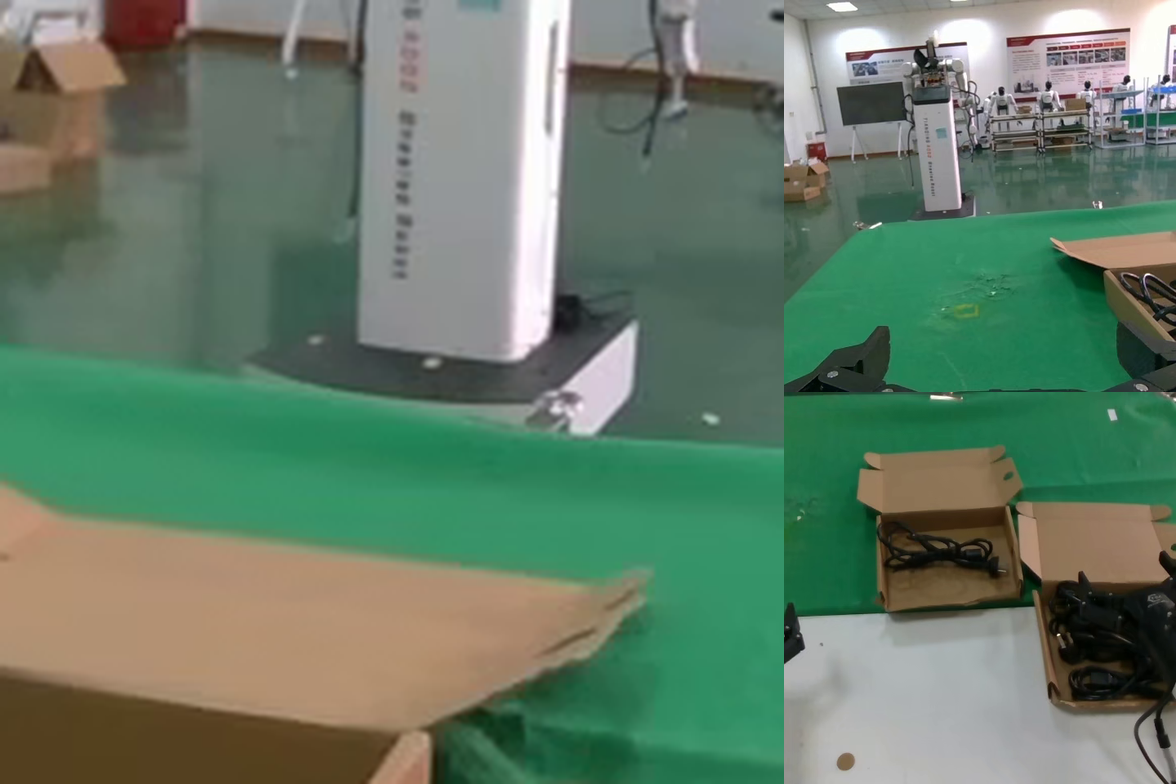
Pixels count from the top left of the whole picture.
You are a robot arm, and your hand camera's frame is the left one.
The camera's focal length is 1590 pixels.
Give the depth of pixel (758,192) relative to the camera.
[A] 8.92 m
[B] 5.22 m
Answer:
B
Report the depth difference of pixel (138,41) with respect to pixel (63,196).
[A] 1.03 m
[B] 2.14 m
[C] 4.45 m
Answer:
B
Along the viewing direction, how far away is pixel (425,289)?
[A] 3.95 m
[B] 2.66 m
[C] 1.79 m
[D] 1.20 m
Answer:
B
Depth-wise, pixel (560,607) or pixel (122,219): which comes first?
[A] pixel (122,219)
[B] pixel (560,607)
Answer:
B
